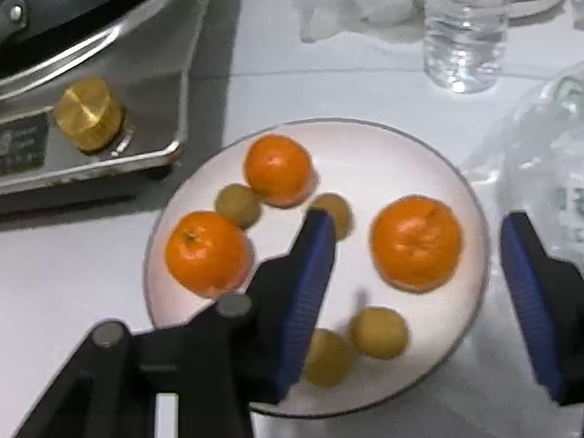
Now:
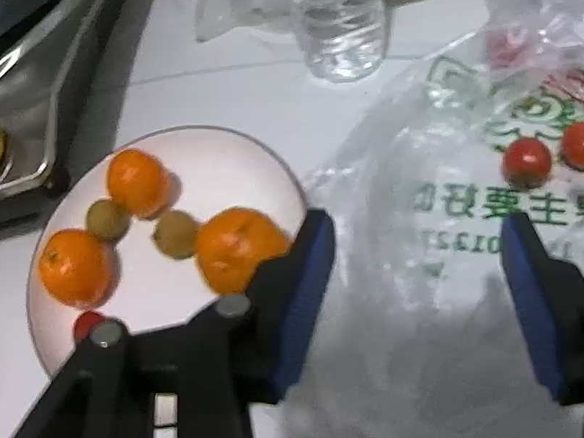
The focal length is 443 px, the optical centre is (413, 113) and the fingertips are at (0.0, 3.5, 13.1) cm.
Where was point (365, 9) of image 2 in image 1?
[495, 28]
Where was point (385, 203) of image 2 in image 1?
[519, 203]
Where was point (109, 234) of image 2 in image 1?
[242, 220]
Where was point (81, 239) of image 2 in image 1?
[220, 223]
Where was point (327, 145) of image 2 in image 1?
[463, 149]
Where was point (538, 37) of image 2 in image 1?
out of view
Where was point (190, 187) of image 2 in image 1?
[328, 179]
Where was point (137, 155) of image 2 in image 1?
[286, 142]
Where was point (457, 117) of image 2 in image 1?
[579, 131]
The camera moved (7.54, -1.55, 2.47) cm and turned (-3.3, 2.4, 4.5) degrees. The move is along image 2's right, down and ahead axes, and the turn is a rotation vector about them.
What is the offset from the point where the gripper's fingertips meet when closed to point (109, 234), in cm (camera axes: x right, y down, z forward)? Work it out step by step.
Match in image 1: (242, 220)
Lens distortion: too large to triangulate
Estimated depth ≈ 20.4 cm
Right of the camera ≈ -17.5 cm
Down from the camera ≈ 7.0 cm
From the fingertips = (right, down, depth) - fingertips = (-17.5, 7.0, 20.4) - (0.0, 3.5, 13.1) = (-17.5, 3.5, 7.3) cm
Between the fingers? no
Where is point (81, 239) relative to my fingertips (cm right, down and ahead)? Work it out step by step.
Match in image 1: (220, 223)
Lens distortion: too large to triangulate
Estimated depth ≈ 17.8 cm
Right of the camera ≈ -17.6 cm
Down from the camera ≈ 6.7 cm
From the fingertips = (right, down, depth) - fingertips = (-17.6, 6.7, 17.8) - (0.0, 3.5, 13.1) = (-17.6, 3.2, 4.7) cm
Between the fingers? no
